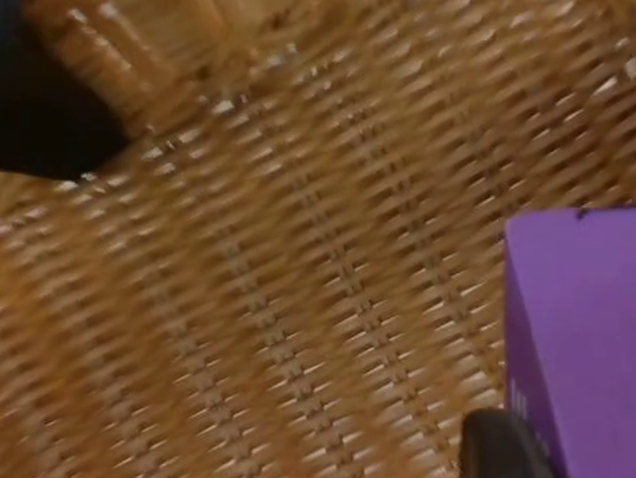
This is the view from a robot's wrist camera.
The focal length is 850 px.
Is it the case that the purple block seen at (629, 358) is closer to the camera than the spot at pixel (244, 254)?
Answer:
Yes.
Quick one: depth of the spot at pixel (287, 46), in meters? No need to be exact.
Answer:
0.26 m.
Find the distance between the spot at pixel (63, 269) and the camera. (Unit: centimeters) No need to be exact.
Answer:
26 cm.
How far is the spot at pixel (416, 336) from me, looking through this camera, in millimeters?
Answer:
254 mm.
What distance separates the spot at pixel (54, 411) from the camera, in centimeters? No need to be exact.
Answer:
26 cm.
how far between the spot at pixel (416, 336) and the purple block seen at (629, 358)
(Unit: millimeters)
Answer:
158 mm.
